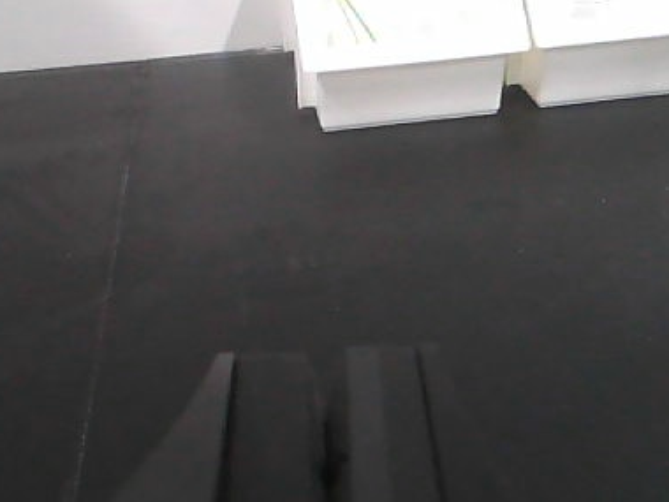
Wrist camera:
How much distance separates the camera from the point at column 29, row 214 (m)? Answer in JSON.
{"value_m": 0.531}

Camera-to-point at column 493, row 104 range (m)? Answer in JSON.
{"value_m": 0.617}

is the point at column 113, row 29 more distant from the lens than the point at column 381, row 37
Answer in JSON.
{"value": true}

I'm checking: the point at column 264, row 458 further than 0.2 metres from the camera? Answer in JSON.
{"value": false}

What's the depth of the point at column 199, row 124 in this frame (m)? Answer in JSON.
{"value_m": 0.640}

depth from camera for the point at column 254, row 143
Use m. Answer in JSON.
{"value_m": 0.603}

